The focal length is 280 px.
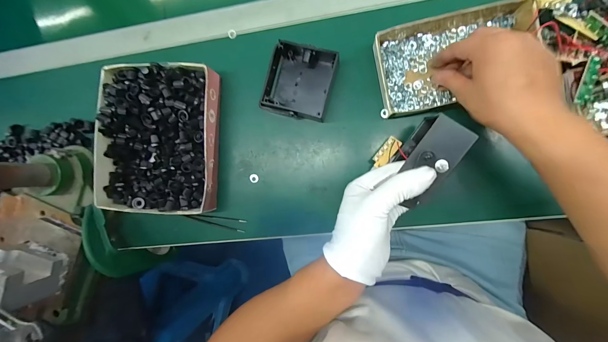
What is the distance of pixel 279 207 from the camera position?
1.286ft

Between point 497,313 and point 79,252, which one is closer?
point 497,313

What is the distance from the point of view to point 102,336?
50.6 centimetres

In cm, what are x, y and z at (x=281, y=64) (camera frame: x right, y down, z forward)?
(-3.2, -14.9, 38.8)

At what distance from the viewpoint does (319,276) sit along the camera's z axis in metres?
0.291

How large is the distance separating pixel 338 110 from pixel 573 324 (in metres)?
0.522

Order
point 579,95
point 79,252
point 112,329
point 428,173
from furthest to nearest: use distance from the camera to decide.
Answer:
point 112,329 > point 79,252 > point 579,95 > point 428,173

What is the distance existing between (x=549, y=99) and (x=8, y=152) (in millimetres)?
720

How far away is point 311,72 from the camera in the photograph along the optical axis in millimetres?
386

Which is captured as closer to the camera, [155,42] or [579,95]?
[579,95]

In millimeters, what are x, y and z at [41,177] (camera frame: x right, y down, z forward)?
(-351, 8, 371)

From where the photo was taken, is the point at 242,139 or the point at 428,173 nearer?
the point at 428,173

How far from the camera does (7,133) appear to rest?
0.435m

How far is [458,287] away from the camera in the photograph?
0.397m

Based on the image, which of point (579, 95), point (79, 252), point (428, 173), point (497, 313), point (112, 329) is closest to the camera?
point (428, 173)

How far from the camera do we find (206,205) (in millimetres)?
374

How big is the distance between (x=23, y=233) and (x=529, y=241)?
82.8 cm

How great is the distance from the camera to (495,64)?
26.4 cm

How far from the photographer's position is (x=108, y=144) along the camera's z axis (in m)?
0.394

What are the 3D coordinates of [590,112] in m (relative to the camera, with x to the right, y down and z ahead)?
(0.345, -0.070, 0.333)

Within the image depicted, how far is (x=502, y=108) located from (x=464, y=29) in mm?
149

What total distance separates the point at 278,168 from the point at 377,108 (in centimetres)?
15.8

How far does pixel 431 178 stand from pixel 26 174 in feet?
1.563
